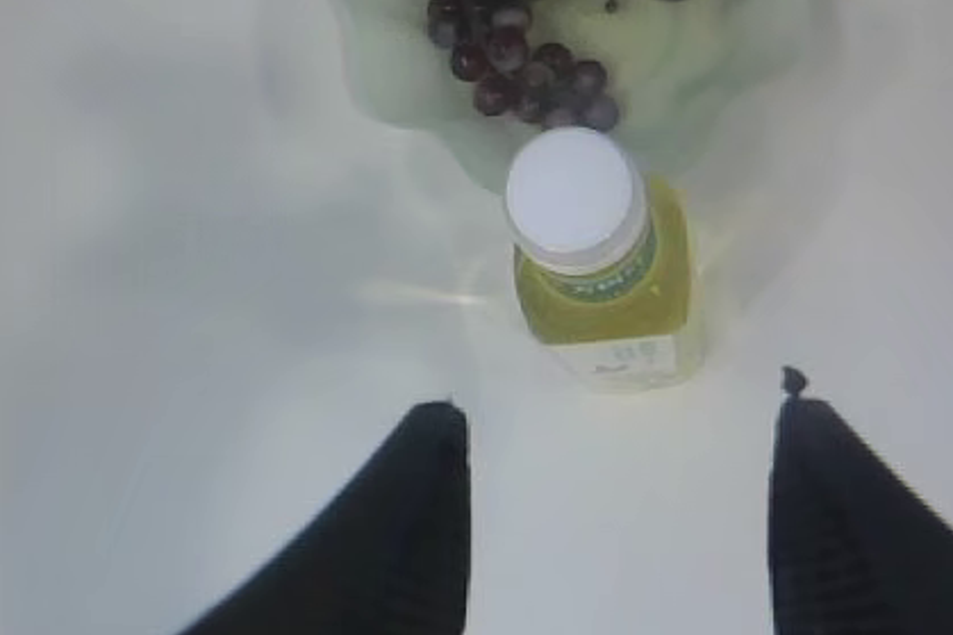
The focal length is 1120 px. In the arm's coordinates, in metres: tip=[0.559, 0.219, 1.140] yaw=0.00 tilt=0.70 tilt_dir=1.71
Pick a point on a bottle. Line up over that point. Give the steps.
Bottle: pixel (590, 260)
Spot straight below the gripper: (707, 547)
Gap right in the image: about -0.027 m
Gap up in the image: about 0.074 m
Image right, in the arm's axes = (cos(yaw), sin(yaw)) = (cos(0.00), sin(0.00)) = (1.000, 0.000)
Image up, in the arm's axes = (-sin(yaw), cos(yaw)) = (0.000, 1.000)
Move = gap right * image right + gap up * image up = -0.027 * (1.000, 0.000) + 0.074 * (0.000, 1.000) = (-0.027, 0.074) m
Target = tip + move = (0.559, 0.219) + (-0.027, 0.074) = (0.532, 0.293) m
Distance to move = sqrt((-0.027)^2 + 0.074^2) = 0.079 m
Lined up before the move (within 0.02 m)? 0.079 >= 0.02, so no
